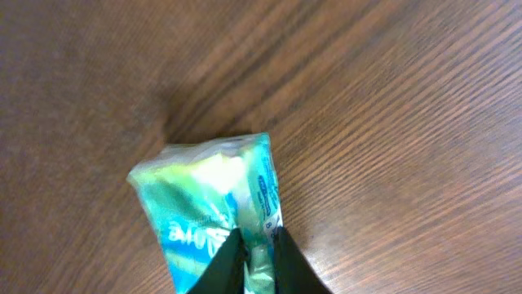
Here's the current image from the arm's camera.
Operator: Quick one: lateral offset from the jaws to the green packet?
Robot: Looks like 18 mm to the left.
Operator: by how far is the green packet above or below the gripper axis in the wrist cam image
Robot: Just 20 mm up.
